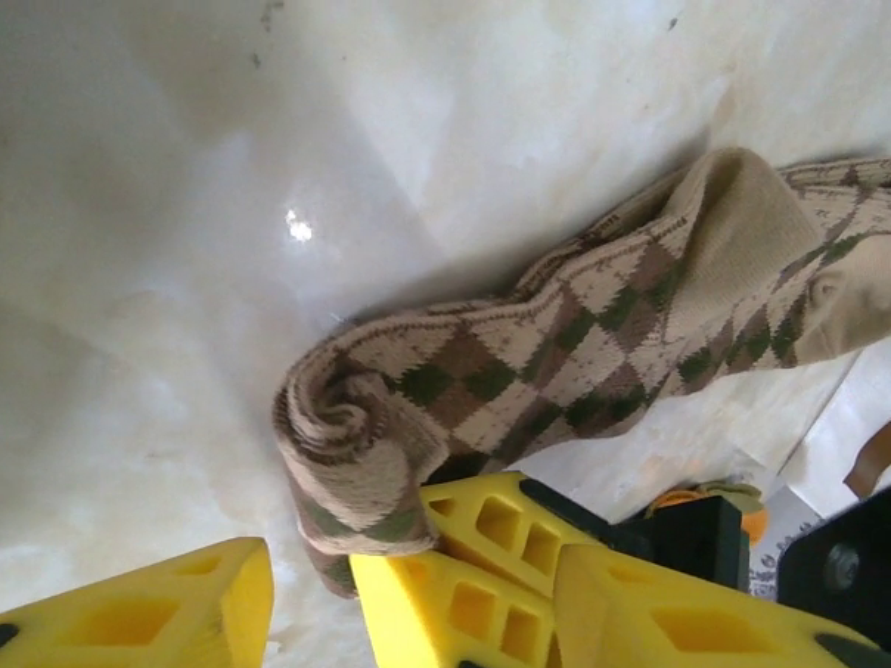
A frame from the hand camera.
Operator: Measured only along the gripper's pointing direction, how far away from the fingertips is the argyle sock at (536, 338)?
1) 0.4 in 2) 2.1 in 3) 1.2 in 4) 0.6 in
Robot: 2) 2.1 in
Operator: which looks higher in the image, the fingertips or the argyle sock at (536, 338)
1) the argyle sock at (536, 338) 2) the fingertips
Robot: 1) the argyle sock at (536, 338)
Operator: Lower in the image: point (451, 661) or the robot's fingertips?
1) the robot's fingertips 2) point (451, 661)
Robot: 2) point (451, 661)
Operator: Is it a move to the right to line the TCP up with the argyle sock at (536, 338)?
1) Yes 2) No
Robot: 1) Yes
